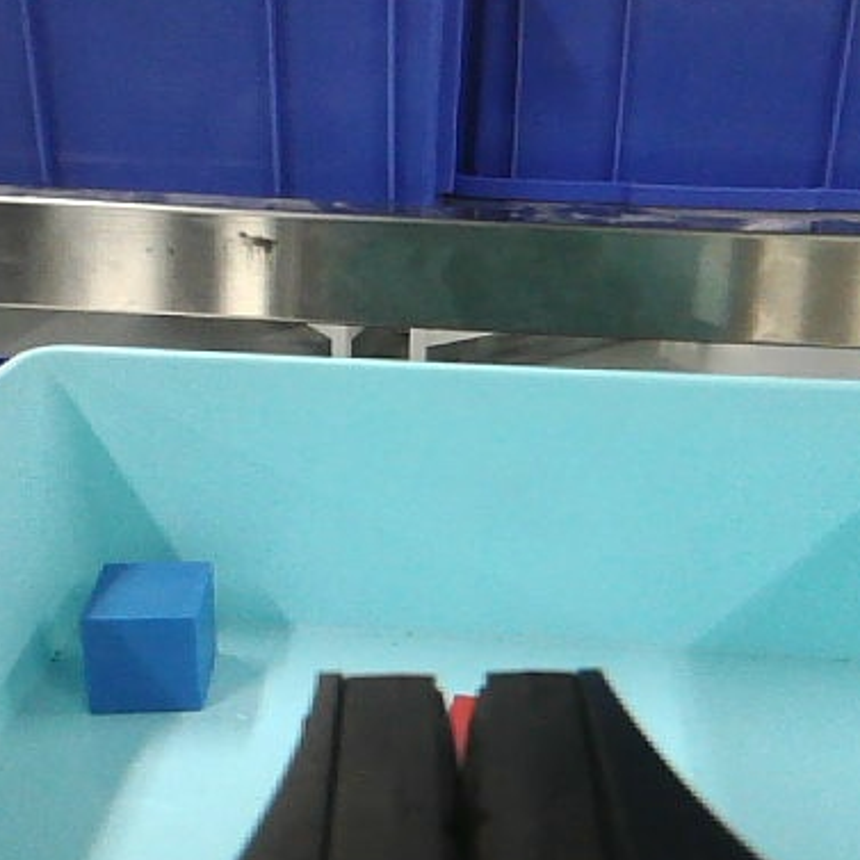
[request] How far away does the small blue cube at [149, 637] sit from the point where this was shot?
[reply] about 34.1 centimeters
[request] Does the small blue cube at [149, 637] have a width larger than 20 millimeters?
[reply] yep
